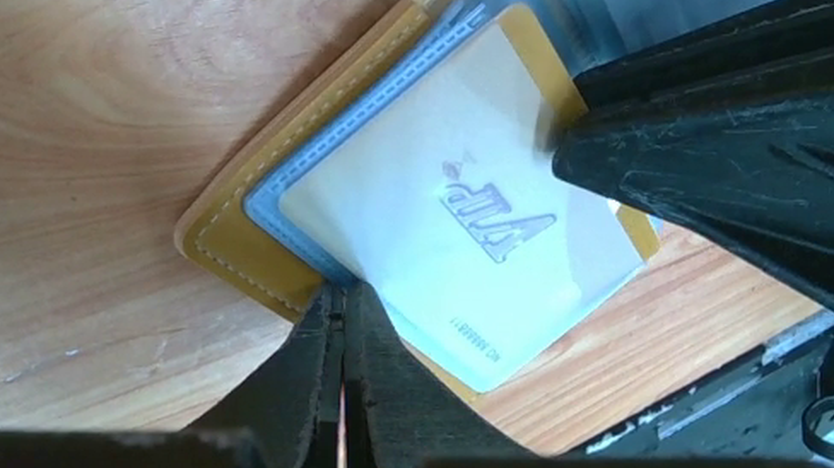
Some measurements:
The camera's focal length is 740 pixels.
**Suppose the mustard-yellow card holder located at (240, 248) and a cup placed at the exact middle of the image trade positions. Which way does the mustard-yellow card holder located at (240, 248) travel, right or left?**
Right.

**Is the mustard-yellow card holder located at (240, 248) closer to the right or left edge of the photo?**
Left.

